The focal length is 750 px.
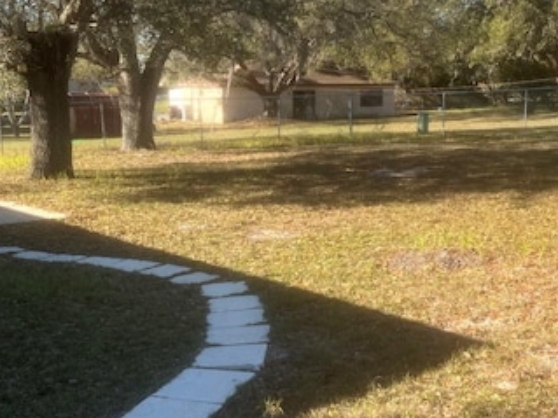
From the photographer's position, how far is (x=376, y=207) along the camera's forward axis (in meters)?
9.19

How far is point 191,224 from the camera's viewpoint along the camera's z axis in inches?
335

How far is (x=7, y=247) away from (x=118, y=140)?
17.0 metres

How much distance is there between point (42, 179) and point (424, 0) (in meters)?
9.65

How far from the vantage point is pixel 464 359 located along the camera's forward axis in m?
4.02

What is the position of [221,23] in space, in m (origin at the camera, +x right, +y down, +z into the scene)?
(-0.94, -3.06, 12.42)

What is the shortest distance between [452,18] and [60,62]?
52.1 ft

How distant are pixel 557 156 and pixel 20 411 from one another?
1314cm

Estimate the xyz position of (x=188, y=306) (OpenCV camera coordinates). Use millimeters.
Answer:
(-624, 678, 5345)

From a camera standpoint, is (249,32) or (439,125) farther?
(439,125)

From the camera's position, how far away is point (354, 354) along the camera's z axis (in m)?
4.21

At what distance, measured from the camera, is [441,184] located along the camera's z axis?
438 inches

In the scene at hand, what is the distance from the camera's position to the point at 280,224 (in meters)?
8.31

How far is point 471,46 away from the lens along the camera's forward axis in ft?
103

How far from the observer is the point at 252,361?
13.8 ft

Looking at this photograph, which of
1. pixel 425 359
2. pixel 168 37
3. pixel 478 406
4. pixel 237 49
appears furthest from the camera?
pixel 237 49

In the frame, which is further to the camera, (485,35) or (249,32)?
(485,35)

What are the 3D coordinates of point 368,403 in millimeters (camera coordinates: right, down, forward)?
(420, 904, 3527)

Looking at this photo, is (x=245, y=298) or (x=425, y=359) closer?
(x=425, y=359)

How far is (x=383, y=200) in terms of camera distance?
9743mm

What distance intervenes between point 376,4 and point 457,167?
13.5 feet

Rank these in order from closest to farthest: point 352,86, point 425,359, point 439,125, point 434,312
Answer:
point 425,359 → point 434,312 → point 439,125 → point 352,86

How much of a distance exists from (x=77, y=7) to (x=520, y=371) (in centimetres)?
825
